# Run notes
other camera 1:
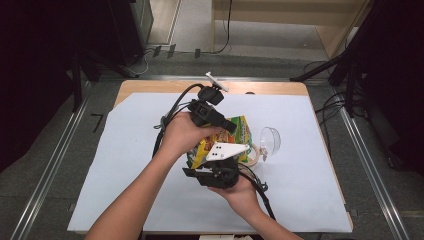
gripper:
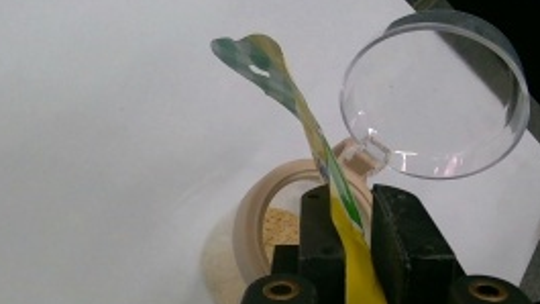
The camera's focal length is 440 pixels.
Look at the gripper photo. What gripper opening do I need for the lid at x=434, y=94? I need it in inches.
3
